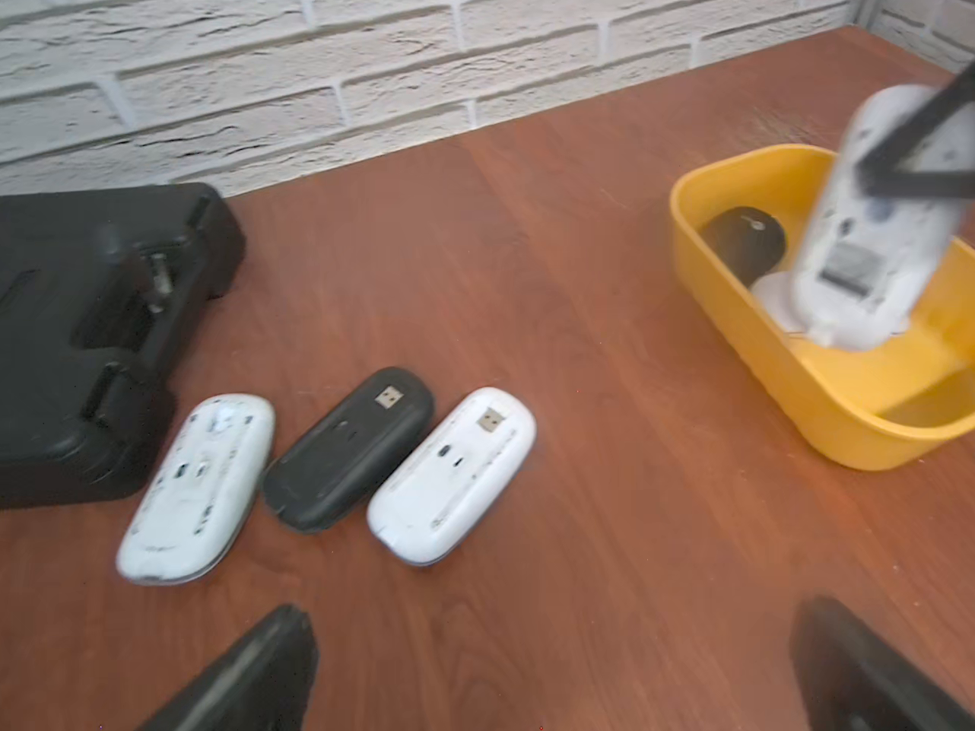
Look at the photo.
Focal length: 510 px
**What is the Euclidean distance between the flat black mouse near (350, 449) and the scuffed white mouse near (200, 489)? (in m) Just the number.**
0.085

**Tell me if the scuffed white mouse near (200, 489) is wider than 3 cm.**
yes

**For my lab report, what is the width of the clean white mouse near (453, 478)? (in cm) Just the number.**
5.4

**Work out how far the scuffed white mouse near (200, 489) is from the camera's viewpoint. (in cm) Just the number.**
29.5

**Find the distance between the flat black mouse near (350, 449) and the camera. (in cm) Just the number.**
30.7

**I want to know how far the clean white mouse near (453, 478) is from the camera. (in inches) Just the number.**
11.7

